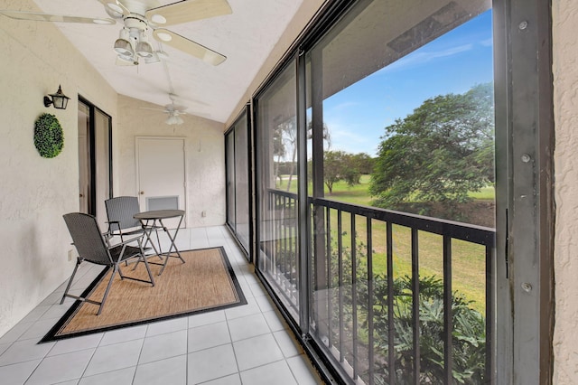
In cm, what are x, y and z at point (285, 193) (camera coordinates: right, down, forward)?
(-3, 1, 256)

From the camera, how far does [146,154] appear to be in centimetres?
554

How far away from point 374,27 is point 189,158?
5234mm

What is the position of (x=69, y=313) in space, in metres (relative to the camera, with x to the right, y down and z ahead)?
(-1.88, 1.03, 2.32)

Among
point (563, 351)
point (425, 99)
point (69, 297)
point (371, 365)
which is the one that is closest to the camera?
point (563, 351)

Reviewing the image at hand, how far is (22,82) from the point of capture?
2270 mm

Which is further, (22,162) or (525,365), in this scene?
(22,162)

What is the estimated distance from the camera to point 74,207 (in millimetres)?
3184

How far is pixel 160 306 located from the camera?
7.98ft

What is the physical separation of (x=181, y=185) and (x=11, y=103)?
3.76m

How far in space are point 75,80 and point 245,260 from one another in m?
3.08

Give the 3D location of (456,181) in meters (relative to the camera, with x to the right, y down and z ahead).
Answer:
(0.54, -0.04, 0.87)

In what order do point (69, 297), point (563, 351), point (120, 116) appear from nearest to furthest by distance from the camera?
point (563, 351) < point (69, 297) < point (120, 116)

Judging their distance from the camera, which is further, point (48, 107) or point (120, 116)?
point (120, 116)

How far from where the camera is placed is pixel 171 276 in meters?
3.14

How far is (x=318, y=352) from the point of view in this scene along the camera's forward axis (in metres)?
1.70

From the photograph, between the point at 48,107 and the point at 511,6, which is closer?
the point at 511,6

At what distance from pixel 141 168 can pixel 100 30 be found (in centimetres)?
310

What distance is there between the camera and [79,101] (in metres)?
3.63

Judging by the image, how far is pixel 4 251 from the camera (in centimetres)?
206

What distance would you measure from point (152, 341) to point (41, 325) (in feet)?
3.21

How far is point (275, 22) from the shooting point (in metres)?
2.03

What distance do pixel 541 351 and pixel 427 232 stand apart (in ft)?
1.53
